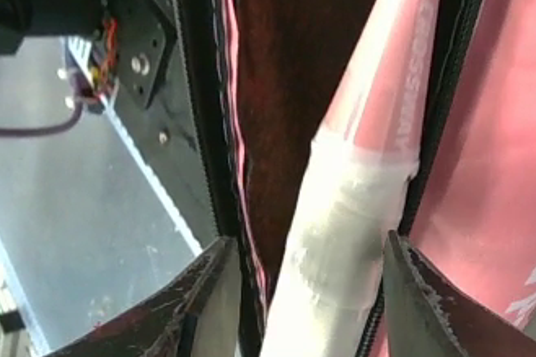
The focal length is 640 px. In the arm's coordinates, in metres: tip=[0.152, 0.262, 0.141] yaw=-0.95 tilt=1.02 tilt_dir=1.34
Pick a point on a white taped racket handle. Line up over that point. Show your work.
White taped racket handle: at (329, 207)
Going straight down, the gripper lands at: (314, 248)
Gap right in the image ~ 0.004 m
Gap up in the image ~ 0.011 m
Image right, in the arm's axes = (cos(yaw), sin(yaw)) = (cos(-0.95), sin(-0.95)) = (0.582, -0.813)
Image up, in the arm's axes = (-sin(yaw), cos(yaw)) = (0.813, 0.582)
Move = gap right * image right + gap up * image up = 0.004 * (0.582, -0.813) + 0.011 * (0.813, 0.582) = (0.011, 0.003) m
Goal = tip + move = (0.152, 0.262) + (0.011, 0.003) = (0.163, 0.265) m
Distance to move = sqrt(0.011**2 + 0.003**2) = 0.011 m
Lined up before the move (within 0.02 m)? 0.011 < 0.02, so yes
